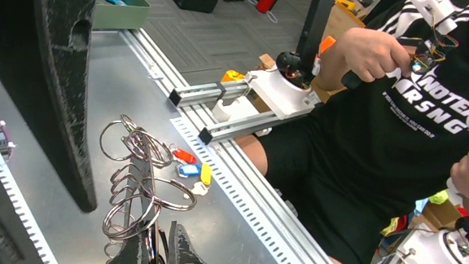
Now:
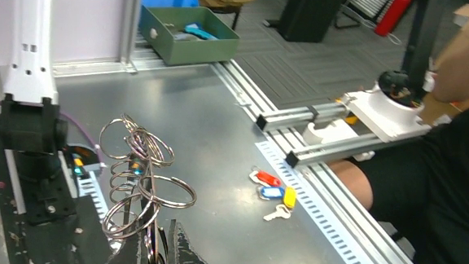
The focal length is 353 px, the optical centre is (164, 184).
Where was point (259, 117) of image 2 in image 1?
[172, 92]
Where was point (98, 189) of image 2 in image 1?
[8, 173]
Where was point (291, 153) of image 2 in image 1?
[204, 130]
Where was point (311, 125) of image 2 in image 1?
[220, 101]
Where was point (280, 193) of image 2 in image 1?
[197, 170]
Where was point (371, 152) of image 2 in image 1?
[269, 128]
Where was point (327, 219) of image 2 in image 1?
[239, 194]
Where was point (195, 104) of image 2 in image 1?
[108, 76]
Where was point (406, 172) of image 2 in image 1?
[296, 146]
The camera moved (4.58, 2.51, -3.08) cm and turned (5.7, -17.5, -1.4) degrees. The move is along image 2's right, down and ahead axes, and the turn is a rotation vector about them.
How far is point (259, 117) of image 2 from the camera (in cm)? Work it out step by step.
Match in image 1: (172, 92)
Lens distortion: small
With the camera's turn undone = (172, 92) rotated by (-5.7, 17.5, 1.4) degrees = (285, 126)
Disparity in x = 285 − 259 = 26 px
Pixels from centre = 285 − 164 = 121 px
Depth = (focal length × move right − pixels from centre × move ahead) ÷ disparity = (353 × 4.58 − 121 × (-3.08)) ÷ 26 = (1616.74 − (-372.68)) ÷ 26 = 1989.42 ÷ 26 = 76.5 cm
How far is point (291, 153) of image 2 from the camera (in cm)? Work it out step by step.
Match in image 1: (204, 130)
Lens distortion: small
With the camera's turn undone = (204, 130) rotated by (-5.7, 17.5, 1.4) degrees = (321, 165)
Disparity in x = 321 − 291 = 30 px
Pixels from centre = 321 − 164 = 157 px
Depth = (focal length × move right − pixels from centre × move ahead) ÷ disparity = (353 × 4.58 − 157 × (-3.08)) ÷ 30 = (1616.74 − (-483.56)) ÷ 30 = 2100.3 ÷ 30 = 70.0 cm
